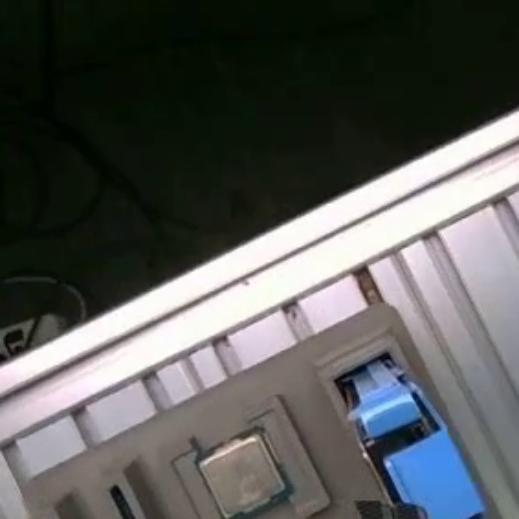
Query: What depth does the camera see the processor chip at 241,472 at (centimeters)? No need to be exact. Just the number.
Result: 35
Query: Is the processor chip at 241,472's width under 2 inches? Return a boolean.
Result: true
